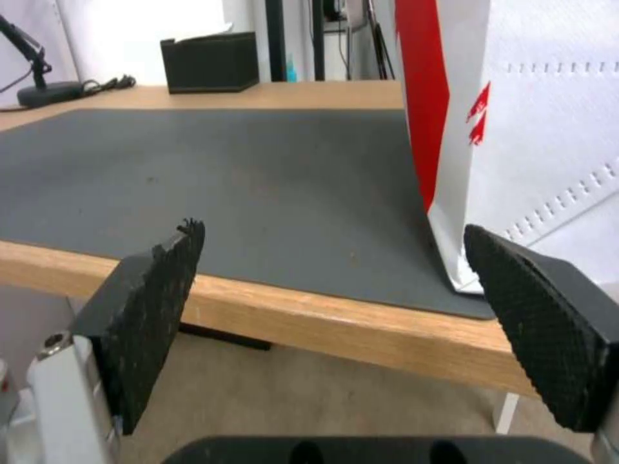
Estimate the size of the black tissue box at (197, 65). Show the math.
Real size ~ 22.8 cm
Edges: (165, 69), (256, 59)
Apparent size = sqrt((256 - 165)**2 + (69 - 59)**2) = 92 px
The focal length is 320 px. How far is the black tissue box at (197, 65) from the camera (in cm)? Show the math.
Depth = focal length * real size / apparent size = 320 * 22.8 / 92 = 79.3 cm
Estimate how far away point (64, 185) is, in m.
0.40
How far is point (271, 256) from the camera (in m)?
0.26
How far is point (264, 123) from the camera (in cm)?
54.0
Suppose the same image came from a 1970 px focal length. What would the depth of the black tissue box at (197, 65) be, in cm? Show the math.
Depth = focal length * real size / apparent size = 1970 * 22.8 / 92 = 488.2 cm
